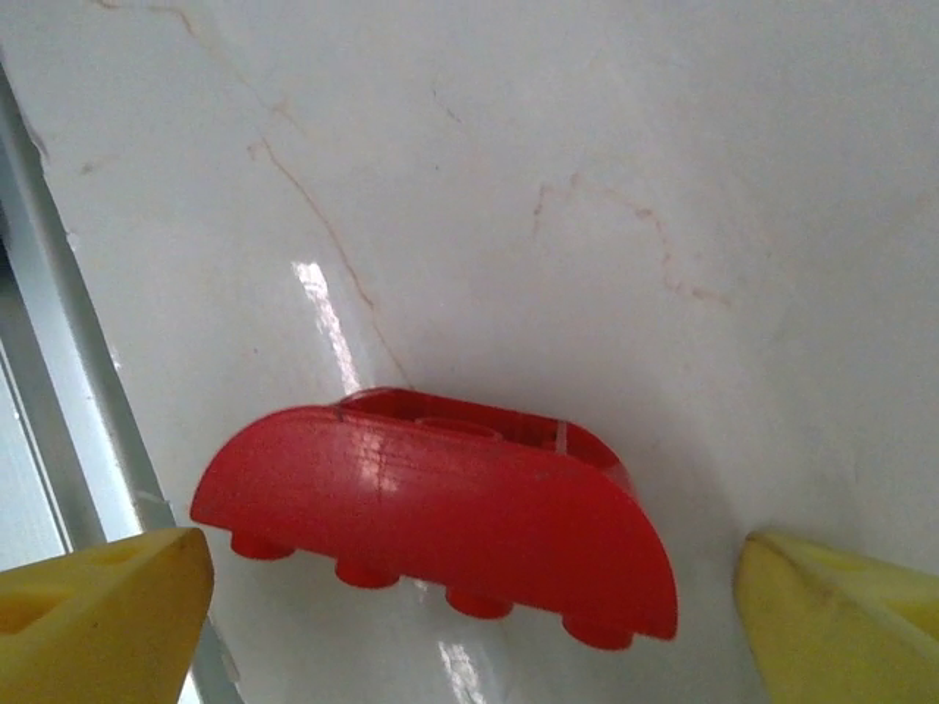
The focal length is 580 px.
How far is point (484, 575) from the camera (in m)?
0.068
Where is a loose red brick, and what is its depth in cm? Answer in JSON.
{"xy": [440, 514], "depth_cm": 6.9}
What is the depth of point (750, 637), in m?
0.091
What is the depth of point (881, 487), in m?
0.089
